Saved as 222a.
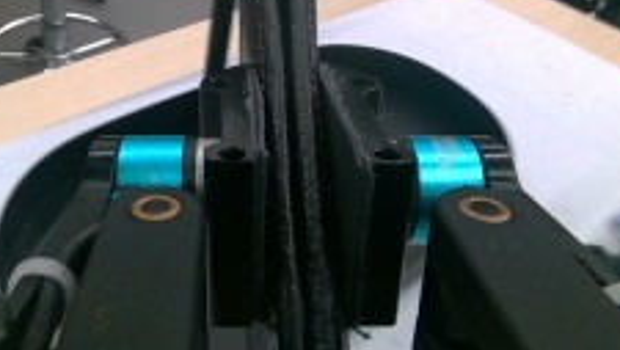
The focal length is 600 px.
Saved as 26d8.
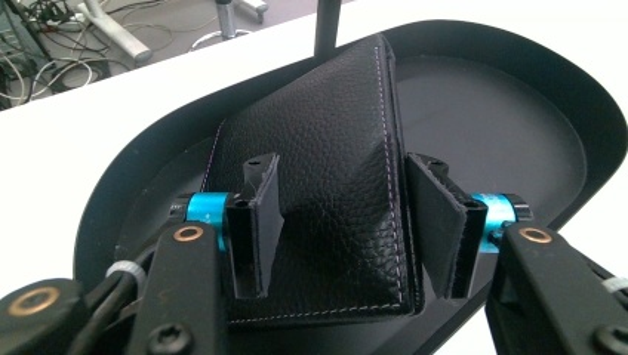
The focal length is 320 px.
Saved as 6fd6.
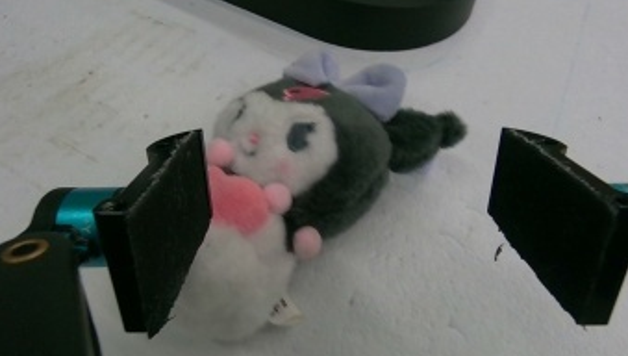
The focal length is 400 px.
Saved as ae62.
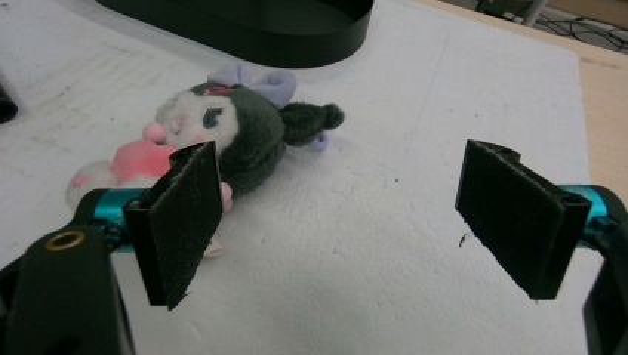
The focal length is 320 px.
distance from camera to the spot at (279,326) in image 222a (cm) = 9.1
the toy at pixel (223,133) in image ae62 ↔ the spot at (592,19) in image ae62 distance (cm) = 264.6
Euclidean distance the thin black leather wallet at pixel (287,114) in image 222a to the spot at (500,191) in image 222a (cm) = 3.7
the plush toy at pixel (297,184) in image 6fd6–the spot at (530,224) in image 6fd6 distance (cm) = 6.5
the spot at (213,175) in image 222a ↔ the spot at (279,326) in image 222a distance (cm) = 2.5
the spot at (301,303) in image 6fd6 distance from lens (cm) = 15.0
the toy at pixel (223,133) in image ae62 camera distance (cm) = 14.1
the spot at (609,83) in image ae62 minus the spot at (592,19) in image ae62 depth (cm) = -162.7
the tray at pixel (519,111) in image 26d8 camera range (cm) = 22.1
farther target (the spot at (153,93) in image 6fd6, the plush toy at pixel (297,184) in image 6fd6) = spot at (153,93) in image 6fd6
